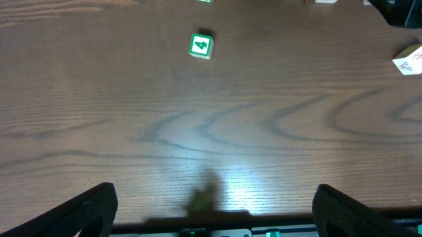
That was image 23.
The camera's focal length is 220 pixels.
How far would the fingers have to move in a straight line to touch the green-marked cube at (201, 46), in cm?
25.9 centimetres.
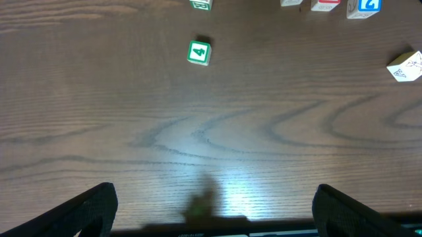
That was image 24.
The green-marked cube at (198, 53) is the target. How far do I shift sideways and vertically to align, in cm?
2.1 centimetres left and 1.9 centimetres up.
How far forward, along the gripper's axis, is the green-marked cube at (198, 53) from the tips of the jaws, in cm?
25.7 centimetres.
